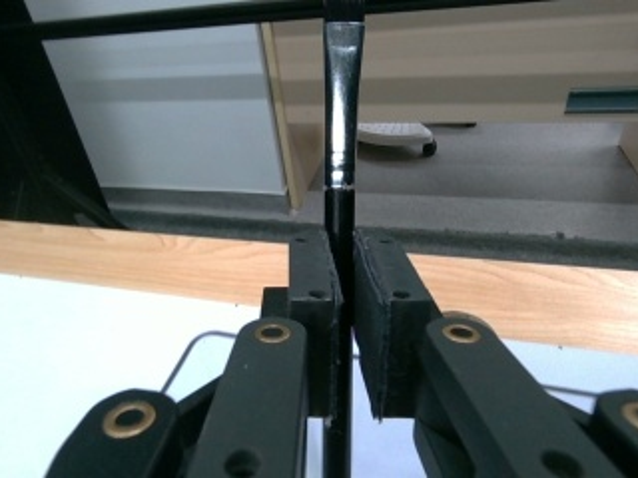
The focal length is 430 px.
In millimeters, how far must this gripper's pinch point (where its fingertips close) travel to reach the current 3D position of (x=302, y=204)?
1478

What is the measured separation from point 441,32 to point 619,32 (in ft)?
1.30

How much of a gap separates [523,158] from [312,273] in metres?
1.83

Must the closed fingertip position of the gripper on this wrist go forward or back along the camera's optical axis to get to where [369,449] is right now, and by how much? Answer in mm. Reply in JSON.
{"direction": "forward", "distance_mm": 96}

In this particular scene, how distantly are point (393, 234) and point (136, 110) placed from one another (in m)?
0.94

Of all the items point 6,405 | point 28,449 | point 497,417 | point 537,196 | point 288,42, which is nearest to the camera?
point 497,417

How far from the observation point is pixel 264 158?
143.8 centimetres

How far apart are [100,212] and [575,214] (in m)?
1.55

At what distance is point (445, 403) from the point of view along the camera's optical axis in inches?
2.46

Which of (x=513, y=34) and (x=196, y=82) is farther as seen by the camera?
(x=196, y=82)

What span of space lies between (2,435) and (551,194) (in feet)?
5.26

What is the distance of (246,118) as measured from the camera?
1.36 meters

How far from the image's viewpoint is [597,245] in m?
1.27

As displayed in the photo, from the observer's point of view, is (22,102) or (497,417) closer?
(497,417)

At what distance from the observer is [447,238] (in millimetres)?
1355

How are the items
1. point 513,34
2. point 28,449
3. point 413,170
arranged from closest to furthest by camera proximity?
point 28,449
point 513,34
point 413,170

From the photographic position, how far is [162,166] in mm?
1540

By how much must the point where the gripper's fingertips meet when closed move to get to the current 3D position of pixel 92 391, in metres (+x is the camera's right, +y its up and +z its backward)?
(-0.139, -0.084, -0.139)

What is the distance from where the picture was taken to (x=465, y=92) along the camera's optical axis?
119.9 centimetres

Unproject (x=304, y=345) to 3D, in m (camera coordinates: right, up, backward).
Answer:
(-0.002, -0.017, -0.067)

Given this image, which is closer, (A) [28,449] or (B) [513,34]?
(A) [28,449]

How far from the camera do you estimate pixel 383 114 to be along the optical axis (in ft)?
4.24

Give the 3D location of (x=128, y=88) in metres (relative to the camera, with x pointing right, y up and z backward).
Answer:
(-0.620, 0.489, -1.379)

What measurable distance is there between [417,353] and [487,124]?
2.11 metres

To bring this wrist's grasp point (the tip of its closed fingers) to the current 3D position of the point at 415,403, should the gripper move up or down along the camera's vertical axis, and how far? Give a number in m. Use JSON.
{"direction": "down", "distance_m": 0.023}

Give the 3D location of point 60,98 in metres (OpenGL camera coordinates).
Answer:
(-0.759, 0.413, -1.235)

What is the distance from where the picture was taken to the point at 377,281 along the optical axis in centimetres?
8.2
